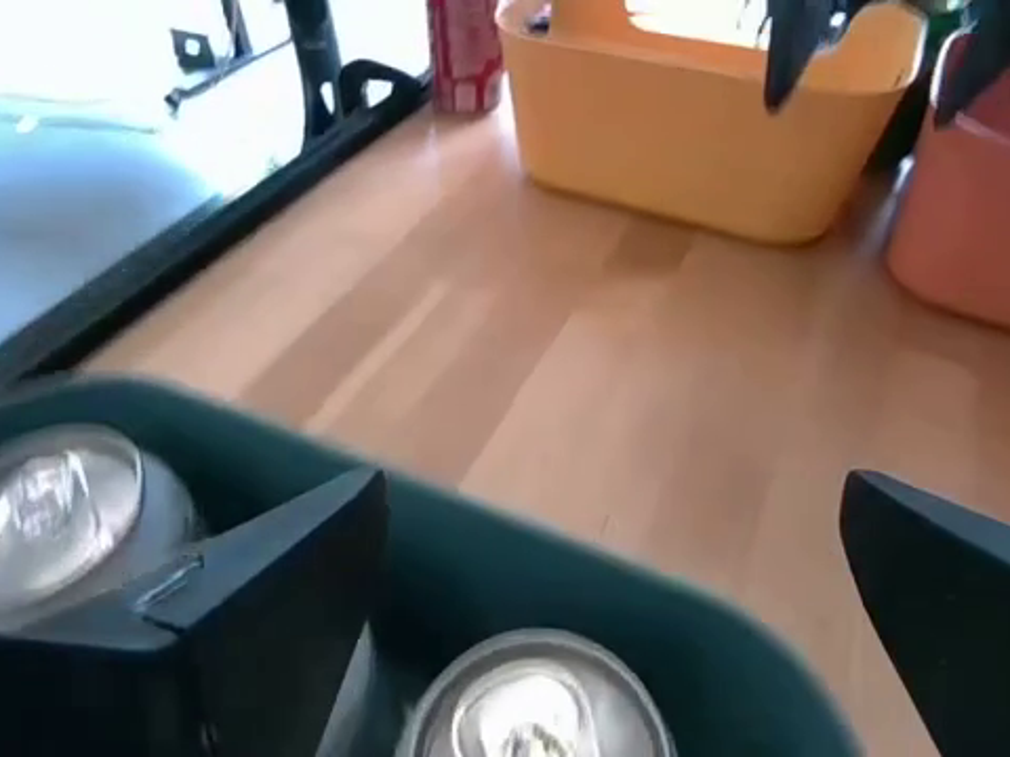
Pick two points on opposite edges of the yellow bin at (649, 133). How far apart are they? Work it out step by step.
Real size ≈ 24.6 cm
Edge pixels: (515, 120), (886, 123)
Apparent size = √((886 − 515)² + (123 − 120)²) = 371 px
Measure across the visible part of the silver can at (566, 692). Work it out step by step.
Real size ≈ 5.2 cm
Edge pixels: (426, 692), (647, 692)
Apparent size = 647 − 426 = 221 px
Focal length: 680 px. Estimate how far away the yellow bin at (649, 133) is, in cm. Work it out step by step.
Distance = focal length × real size / apparent size = 680 × 24.6 / 371 = 45.1 cm
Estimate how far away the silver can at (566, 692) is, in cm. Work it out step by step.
Distance = focal length × real size / apparent size = 680 × 5.2 / 221 = 16.0 cm
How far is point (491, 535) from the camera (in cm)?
18.9
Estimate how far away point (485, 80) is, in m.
0.606
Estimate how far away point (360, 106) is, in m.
0.647
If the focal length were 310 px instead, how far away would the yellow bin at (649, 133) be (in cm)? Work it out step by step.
Distance = focal length × real size / apparent size = 310 × 24.6 / 371 = 20.6 cm
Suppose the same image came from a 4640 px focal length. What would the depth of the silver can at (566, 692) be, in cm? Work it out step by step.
Distance = focal length × real size / apparent size = 4640 × 5.2 / 221 = 109.2 cm
